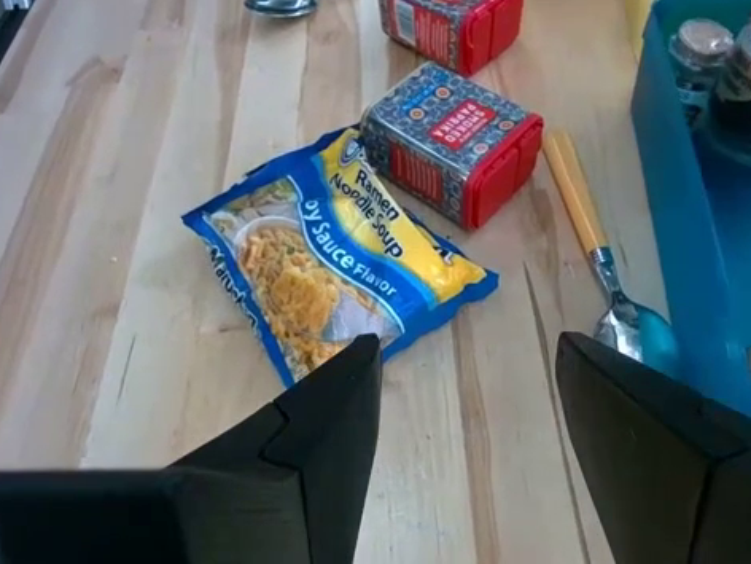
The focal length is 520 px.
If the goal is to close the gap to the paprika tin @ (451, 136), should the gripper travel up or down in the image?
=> up
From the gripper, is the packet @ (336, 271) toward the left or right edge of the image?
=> left
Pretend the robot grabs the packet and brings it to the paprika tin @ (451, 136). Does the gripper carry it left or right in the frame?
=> right
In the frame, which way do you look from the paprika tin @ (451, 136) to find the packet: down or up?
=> down
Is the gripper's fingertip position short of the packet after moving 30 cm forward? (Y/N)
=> N.
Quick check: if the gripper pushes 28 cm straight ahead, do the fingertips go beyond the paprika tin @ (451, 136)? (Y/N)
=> Y.
